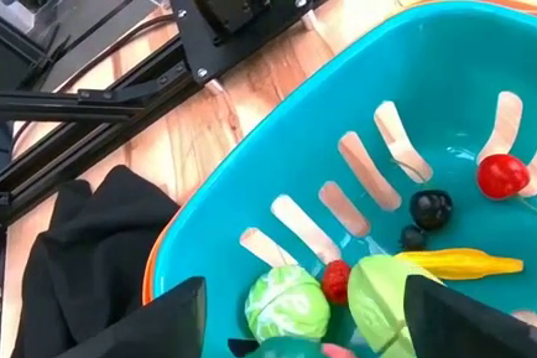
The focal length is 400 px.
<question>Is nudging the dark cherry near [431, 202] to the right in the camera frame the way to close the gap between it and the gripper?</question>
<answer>No</answer>
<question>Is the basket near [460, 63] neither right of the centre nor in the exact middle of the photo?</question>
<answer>No</answer>
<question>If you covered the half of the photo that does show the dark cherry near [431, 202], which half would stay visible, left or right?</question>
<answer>Left</answer>
